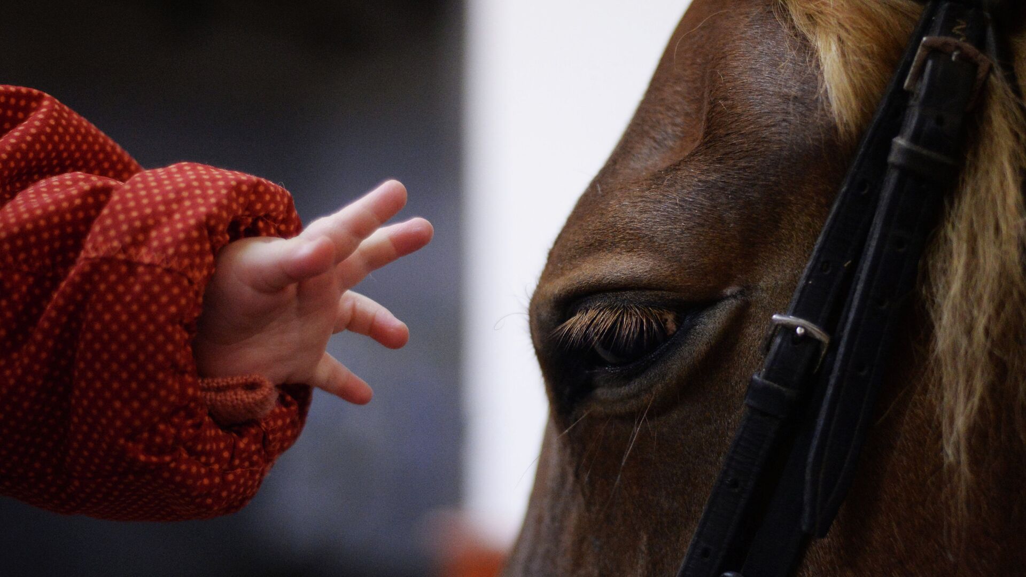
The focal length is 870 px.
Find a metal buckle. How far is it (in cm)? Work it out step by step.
Pixel: (955, 55)
Edges: (915, 57), (989, 65)
Apparent span = sqrt((989 - 915)^2 + (65 - 57)^2) = 74 px
Actual span: about 2.5 cm
Depth = focal length * actual span / apparent span = 870 * 2.5 / 74 = 29.4 cm
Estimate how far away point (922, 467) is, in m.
0.29
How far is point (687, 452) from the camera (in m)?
0.32
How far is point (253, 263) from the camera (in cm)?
31.6
